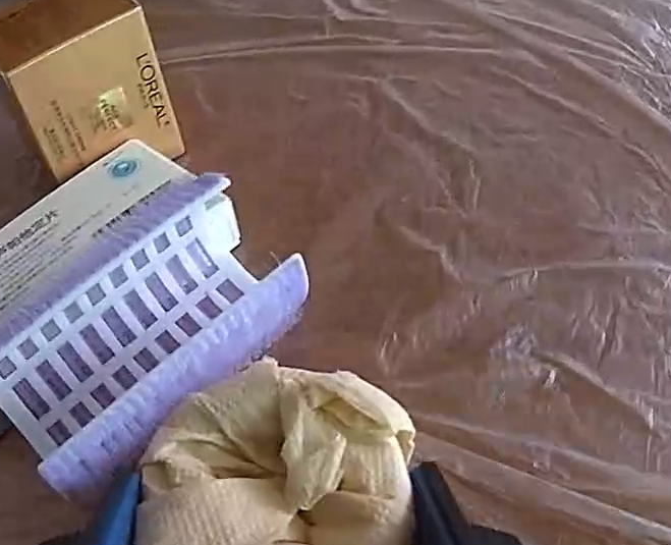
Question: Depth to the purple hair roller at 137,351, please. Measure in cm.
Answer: 14.0

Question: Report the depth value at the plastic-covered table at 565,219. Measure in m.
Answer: 0.170

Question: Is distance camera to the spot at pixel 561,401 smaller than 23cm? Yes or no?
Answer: Yes.

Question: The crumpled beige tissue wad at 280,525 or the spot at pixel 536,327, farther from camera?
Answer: spot at pixel 536,327

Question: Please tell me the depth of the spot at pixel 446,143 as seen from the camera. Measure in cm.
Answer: 19.6

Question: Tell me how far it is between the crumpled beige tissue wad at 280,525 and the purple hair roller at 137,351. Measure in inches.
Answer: 2.4

